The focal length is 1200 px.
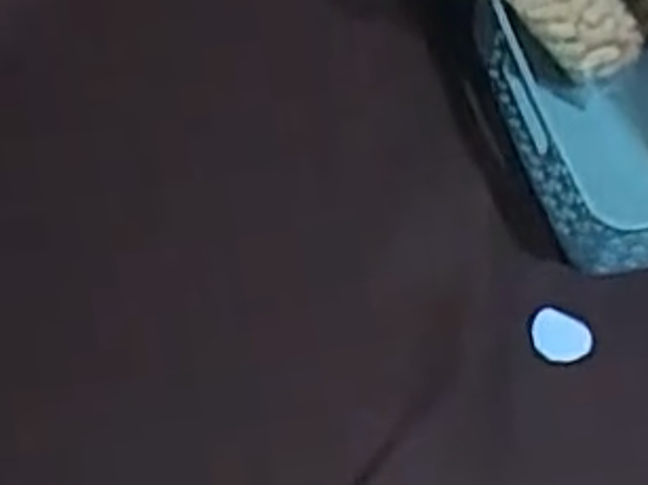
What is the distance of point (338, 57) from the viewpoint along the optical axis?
800 millimetres

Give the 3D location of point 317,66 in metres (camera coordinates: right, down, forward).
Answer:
(-0.006, -0.117, 0.804)

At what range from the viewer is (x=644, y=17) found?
2.640 feet

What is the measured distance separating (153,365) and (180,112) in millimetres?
188

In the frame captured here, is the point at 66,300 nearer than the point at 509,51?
No

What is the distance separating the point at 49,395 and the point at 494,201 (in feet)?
1.142

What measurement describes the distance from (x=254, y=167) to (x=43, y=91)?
0.154 m

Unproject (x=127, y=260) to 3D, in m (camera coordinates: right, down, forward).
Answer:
(-0.142, 0.013, 0.850)

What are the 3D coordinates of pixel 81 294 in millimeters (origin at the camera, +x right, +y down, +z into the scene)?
(-177, 38, 854)

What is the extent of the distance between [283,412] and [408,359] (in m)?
0.098

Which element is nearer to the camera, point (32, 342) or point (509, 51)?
point (509, 51)

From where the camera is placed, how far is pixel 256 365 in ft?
2.828

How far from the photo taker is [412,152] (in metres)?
0.811

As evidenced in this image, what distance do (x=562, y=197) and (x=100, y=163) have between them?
0.313 metres

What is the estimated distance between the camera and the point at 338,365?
2.811ft

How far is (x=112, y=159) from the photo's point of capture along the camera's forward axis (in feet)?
2.709

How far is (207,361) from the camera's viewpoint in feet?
2.831

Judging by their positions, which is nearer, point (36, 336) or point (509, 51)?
point (509, 51)

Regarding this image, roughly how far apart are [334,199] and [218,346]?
138 mm

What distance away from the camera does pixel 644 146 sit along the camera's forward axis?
819mm

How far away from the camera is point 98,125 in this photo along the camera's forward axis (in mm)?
818
